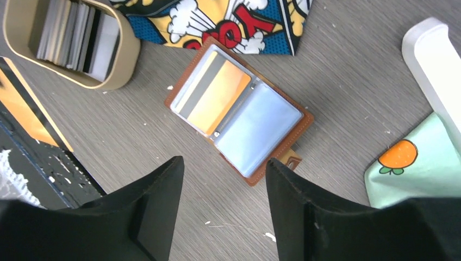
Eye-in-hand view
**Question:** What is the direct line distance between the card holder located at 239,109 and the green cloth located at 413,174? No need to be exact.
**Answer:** approx. 0.19 metres

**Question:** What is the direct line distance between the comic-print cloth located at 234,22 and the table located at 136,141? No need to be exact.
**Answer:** approx. 0.20 metres

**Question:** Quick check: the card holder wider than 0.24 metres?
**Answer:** no

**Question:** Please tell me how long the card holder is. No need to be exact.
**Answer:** approx. 0.15 metres

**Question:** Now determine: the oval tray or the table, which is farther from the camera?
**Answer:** the table

